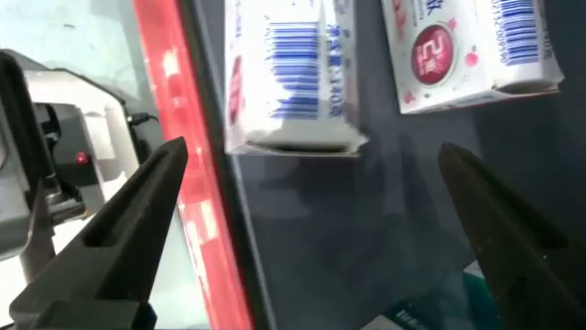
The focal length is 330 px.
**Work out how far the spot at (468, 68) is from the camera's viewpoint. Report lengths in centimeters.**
Around 14.7 cm.

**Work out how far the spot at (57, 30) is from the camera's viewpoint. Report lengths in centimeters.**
Around 96.5 cm.

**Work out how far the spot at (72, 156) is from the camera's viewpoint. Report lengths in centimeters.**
Around 84.2 cm.

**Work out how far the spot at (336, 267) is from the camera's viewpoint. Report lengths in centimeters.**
Around 19.3 cm.

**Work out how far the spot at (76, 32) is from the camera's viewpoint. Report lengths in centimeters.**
Around 98.0 cm.

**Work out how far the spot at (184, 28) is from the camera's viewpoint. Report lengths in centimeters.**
Around 16.1 cm.

